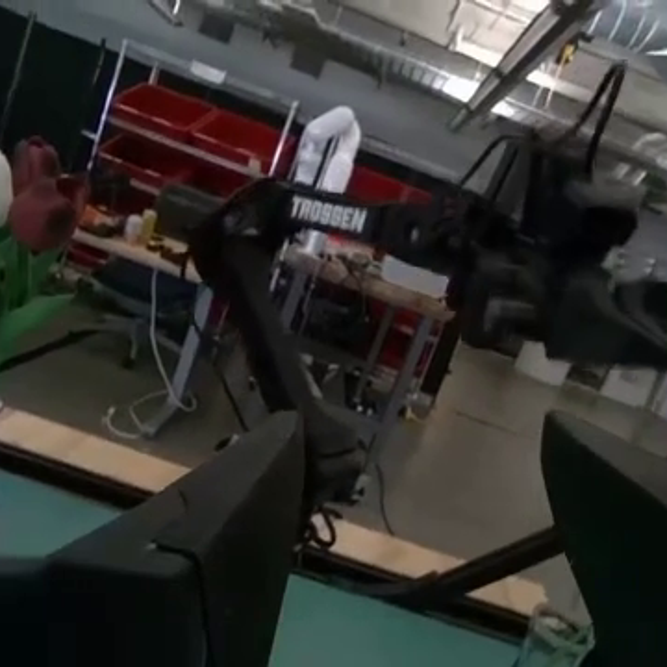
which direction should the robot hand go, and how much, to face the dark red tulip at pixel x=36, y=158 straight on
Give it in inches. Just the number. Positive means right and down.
(-8.6, -1.4)
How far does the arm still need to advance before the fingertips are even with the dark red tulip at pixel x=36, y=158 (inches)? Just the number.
11.1
